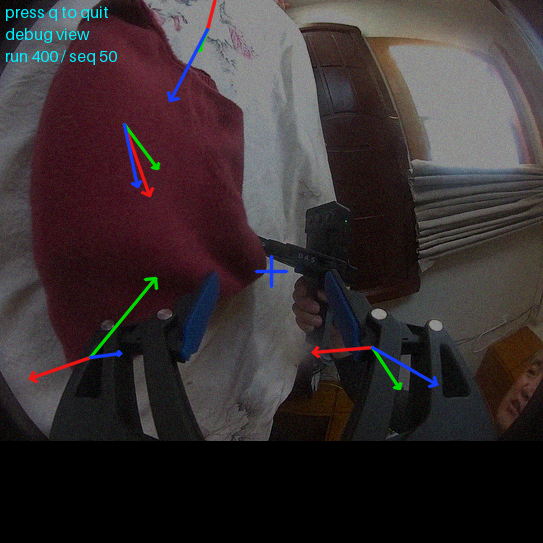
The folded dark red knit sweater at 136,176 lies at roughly 11.8 cm from the camera.
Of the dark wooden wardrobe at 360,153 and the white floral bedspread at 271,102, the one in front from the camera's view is the white floral bedspread.
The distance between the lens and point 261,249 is 24.6 cm.
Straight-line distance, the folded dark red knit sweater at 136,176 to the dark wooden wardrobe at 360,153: 101.4 cm.
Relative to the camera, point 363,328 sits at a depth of 7.1 cm.
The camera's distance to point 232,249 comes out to 20.7 cm.
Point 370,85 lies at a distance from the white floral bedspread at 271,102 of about 82.5 cm.
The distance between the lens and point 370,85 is 90.9 cm.
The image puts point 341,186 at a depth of 94.2 cm.
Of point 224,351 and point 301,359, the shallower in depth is point 224,351.
